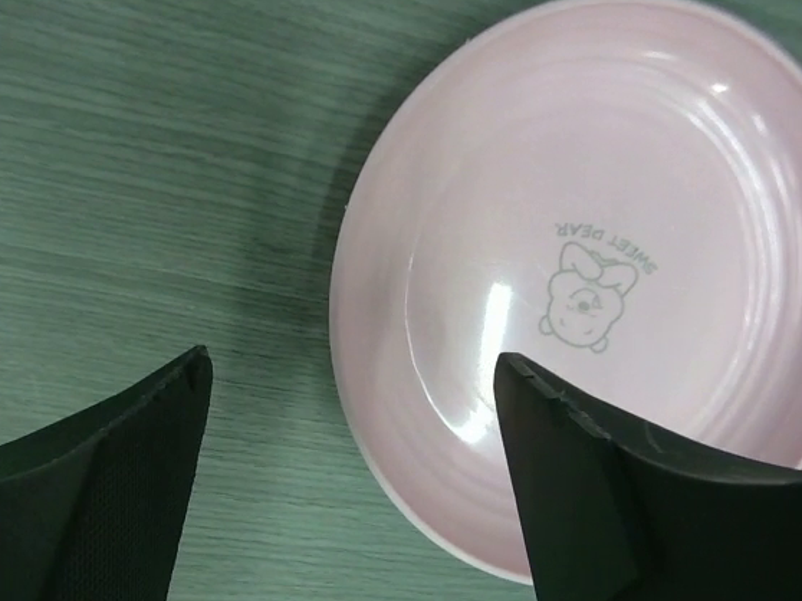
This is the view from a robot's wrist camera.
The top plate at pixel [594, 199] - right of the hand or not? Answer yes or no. Yes.
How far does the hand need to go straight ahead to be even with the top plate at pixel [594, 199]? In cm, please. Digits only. 7.3
